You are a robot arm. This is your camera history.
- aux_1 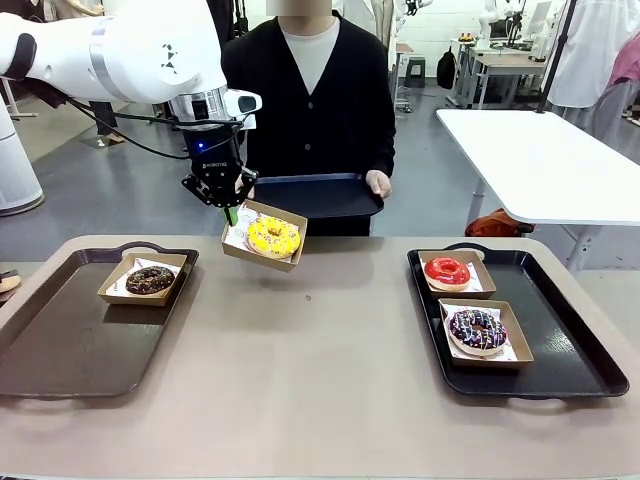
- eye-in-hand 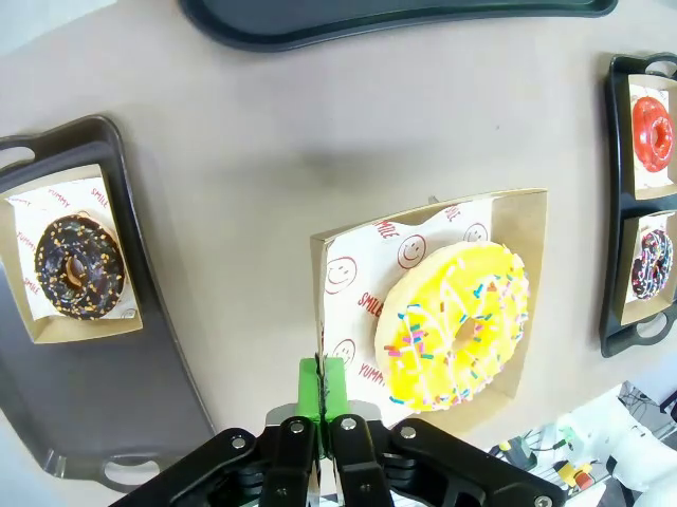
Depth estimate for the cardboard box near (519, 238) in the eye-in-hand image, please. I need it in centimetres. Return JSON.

{"value_cm": 18.9}

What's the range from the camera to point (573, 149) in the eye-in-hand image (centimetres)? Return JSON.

{"value_cm": 35.1}

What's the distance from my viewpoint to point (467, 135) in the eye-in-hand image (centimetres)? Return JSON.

{"value_cm": 33.1}

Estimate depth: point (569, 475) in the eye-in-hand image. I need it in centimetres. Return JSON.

{"value_cm": 73.3}

